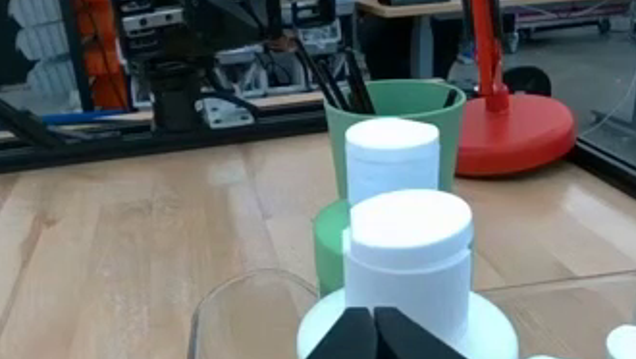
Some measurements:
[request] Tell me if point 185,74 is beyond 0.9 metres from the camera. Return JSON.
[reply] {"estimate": false}
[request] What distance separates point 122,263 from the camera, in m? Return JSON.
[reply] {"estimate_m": 0.465}
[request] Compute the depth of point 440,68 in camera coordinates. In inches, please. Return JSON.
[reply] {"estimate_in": 108.1}
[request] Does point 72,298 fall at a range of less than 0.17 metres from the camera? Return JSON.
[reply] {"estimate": false}
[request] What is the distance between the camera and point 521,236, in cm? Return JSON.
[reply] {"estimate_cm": 46.5}
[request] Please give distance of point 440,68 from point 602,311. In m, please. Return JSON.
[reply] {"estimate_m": 2.464}
